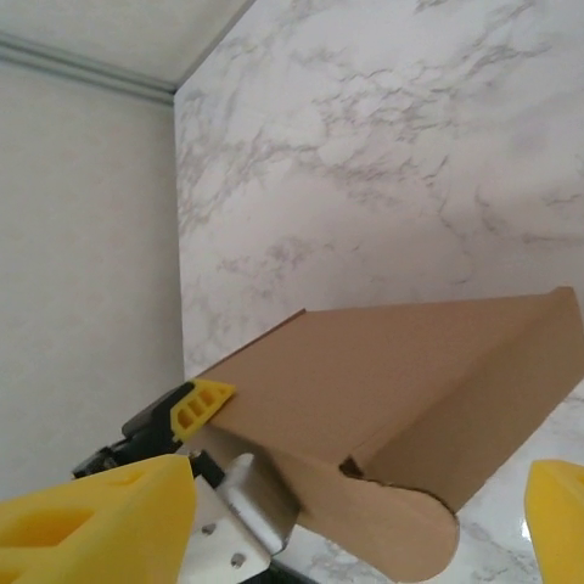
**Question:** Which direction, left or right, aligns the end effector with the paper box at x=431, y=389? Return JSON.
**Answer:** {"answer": "right"}

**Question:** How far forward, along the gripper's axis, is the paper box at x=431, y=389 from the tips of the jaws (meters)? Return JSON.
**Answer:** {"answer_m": 0.093}

